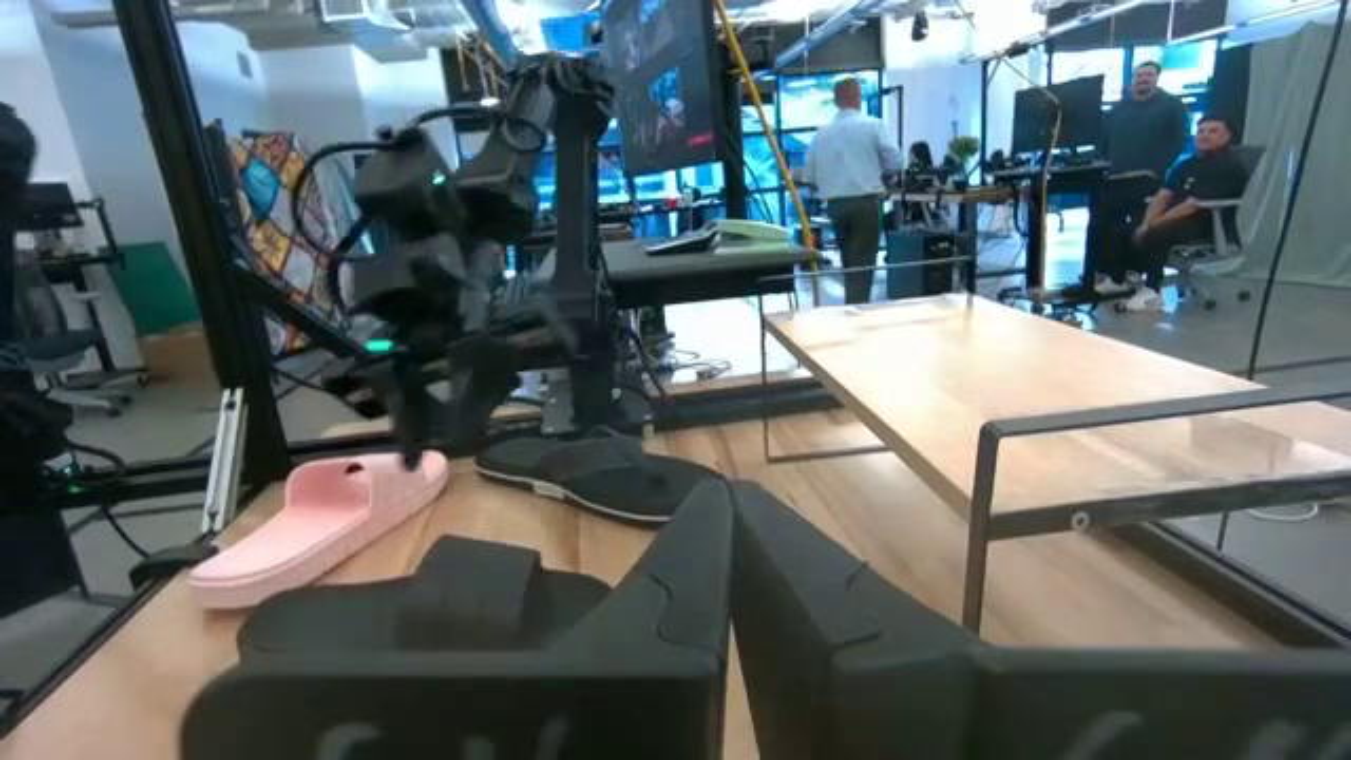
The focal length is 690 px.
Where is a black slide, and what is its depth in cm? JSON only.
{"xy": [598, 473], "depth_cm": 58.7}
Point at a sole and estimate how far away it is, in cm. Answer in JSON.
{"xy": [545, 488], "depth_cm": 63.4}
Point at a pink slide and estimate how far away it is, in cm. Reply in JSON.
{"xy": [353, 495], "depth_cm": 59.3}
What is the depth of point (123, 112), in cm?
359.3
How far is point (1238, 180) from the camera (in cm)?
346.5
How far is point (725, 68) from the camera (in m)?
1.08
